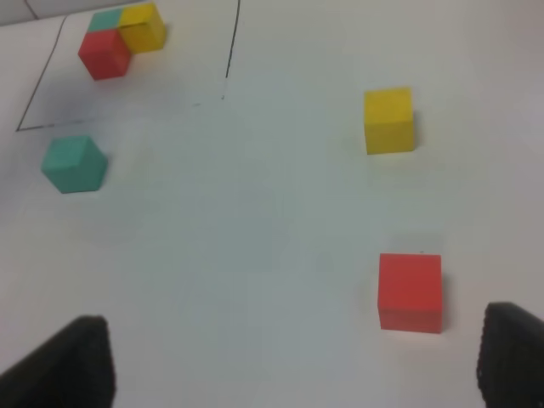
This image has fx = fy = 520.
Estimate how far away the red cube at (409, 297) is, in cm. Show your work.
Physical size: about 4.9 cm
Opposite edges: (409, 330), (411, 254)
Size in the image = sqrt((411 - 409)^2 + (330 - 254)^2) = 76 px
Distance = focal length * physical size / size in the image = 520 * 4.9 / 76 = 33.5 cm
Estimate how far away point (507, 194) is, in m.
0.38
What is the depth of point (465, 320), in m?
0.33
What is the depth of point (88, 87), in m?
0.55
